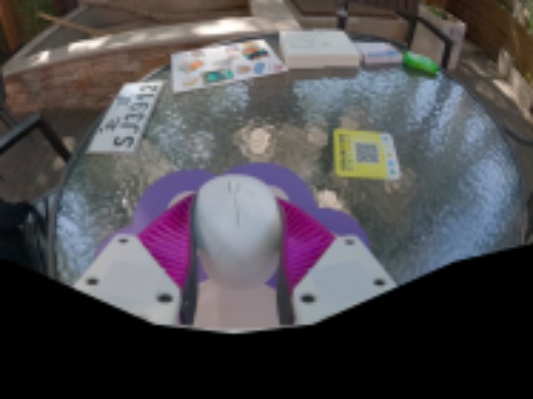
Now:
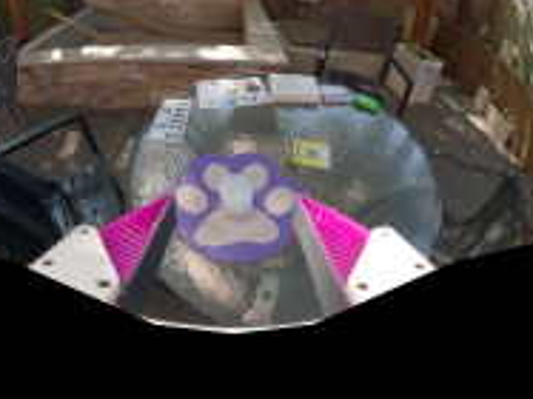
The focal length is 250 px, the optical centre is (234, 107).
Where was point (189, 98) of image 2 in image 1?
[160, 78]
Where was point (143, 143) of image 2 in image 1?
[82, 157]
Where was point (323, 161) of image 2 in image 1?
[388, 165]
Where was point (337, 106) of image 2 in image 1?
[382, 71]
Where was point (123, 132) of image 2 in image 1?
hidden
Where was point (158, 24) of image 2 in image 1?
[156, 11]
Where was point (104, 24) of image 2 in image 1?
[100, 19]
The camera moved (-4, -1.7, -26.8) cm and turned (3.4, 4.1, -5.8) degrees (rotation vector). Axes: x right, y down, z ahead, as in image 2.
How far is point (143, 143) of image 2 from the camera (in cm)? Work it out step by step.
Match in image 1: (82, 157)
Lens distortion: too large to triangulate
Depth by eye: about 56.7 cm
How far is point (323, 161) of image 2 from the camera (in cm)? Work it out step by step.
Match in image 1: (388, 165)
Lens distortion: too large to triangulate
Depth by eye: about 54.9 cm
